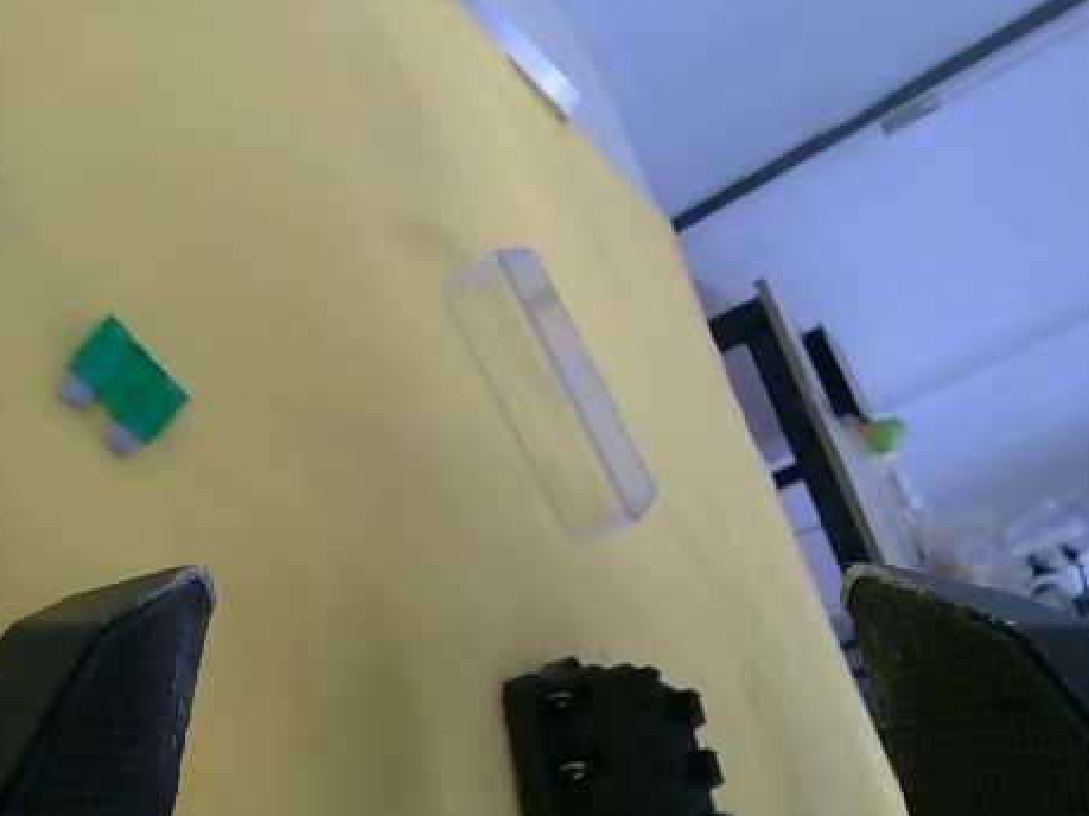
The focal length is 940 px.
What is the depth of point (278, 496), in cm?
17.4
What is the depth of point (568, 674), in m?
0.213
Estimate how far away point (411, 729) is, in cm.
17.7
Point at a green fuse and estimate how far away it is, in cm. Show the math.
Position in the image: (112, 373)
Edges: (81, 348), (159, 431)
Apparent size = √((159 − 81)² + (431 − 348)²) = 114 px
Real size ≈ 1.7 cm
Depth = focal length × real size ÷ apparent size = 940 × 1.7 ÷ 114 = 14.0 cm
